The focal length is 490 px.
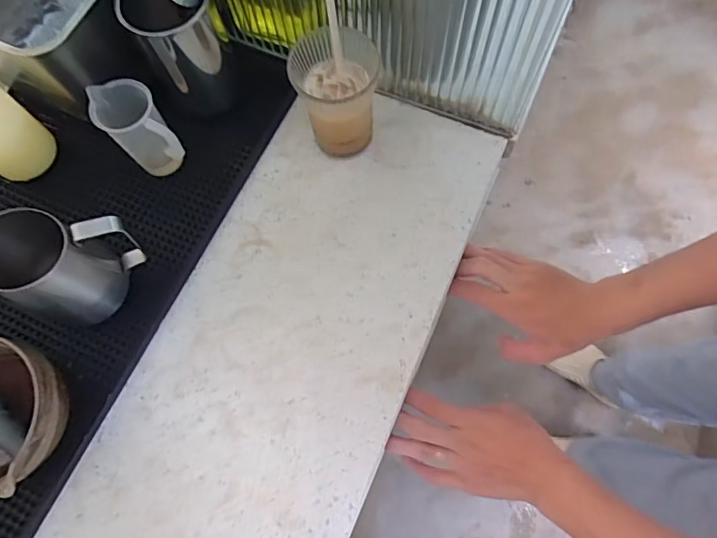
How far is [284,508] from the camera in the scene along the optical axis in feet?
1.372

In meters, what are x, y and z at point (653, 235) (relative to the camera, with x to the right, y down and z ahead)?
(0.770, -0.088, 1.242)

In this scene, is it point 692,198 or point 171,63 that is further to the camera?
point 692,198

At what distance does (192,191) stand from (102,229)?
12.9 cm

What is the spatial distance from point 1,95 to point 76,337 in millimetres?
236

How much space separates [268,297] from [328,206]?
11.3 centimetres

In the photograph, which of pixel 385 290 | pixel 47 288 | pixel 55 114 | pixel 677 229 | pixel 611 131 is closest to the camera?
pixel 47 288

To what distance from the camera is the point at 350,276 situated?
0.486 m

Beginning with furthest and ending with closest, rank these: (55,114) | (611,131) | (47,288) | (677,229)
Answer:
1. (611,131)
2. (677,229)
3. (55,114)
4. (47,288)

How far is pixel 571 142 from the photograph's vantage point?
1340mm

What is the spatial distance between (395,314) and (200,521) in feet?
0.812

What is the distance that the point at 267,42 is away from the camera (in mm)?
560

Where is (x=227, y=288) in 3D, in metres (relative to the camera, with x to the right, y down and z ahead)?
(-0.128, 0.019, 0.487)

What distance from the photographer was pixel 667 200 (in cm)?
126.7

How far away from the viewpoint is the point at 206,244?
502mm

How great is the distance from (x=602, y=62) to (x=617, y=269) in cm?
62.3

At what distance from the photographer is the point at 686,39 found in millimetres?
1381

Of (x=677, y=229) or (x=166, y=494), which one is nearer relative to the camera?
(x=166, y=494)

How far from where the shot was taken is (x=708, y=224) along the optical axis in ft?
3.899

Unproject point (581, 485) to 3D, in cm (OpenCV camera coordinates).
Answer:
(19.6, 19.1, 41.9)

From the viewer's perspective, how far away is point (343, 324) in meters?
0.469

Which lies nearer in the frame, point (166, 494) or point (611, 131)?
point (166, 494)

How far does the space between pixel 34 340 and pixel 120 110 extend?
0.230 m
